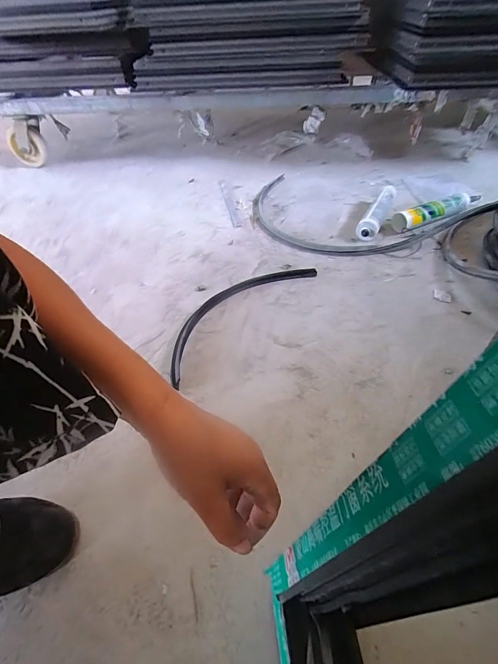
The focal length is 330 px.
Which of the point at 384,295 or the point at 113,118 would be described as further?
the point at 113,118

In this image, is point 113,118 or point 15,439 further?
point 113,118

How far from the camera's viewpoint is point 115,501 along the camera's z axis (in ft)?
1.346

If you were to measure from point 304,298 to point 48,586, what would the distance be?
57.0cm

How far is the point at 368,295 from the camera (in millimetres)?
675

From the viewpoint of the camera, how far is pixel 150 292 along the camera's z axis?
70.6 centimetres

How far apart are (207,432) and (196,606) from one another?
0.230 metres

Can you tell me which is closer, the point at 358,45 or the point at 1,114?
the point at 358,45

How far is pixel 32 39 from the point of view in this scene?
3.571 ft

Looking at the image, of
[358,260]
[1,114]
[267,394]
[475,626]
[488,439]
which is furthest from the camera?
[1,114]

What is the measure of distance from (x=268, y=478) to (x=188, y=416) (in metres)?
0.080

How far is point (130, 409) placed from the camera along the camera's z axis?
234mm

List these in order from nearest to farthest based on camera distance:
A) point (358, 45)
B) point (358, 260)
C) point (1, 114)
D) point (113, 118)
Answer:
1. point (358, 260)
2. point (358, 45)
3. point (1, 114)
4. point (113, 118)

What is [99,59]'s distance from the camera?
1116mm

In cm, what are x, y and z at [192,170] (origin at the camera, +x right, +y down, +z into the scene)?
(-20.9, -59.3, 121.8)

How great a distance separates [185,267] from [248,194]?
1.415ft

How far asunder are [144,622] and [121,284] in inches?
23.17

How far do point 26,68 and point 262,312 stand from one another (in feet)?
4.198

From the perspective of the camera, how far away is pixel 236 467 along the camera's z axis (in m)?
0.243

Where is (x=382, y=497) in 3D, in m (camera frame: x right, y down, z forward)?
(0.065, 0.081, 0.162)

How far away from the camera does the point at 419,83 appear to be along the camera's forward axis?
36.51 inches

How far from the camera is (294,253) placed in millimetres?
784

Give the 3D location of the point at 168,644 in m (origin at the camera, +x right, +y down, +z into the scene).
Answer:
(-0.077, 0.302, 0.321)
